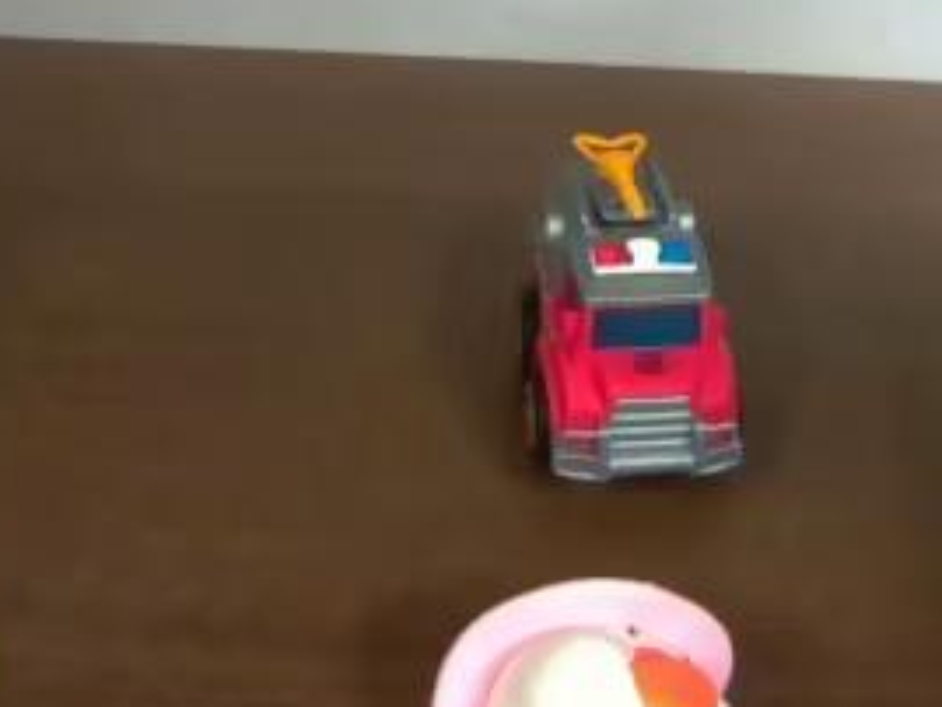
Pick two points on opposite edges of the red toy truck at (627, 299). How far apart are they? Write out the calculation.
Physical span ~ 11.2 cm
Opposite edges: (621, 138), (634, 474)
Apparent span = sqrt((634 - 621)**2 + (474 - 138)**2) = 336 px
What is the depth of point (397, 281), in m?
0.440
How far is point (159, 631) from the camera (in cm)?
29.5
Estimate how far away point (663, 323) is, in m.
0.331
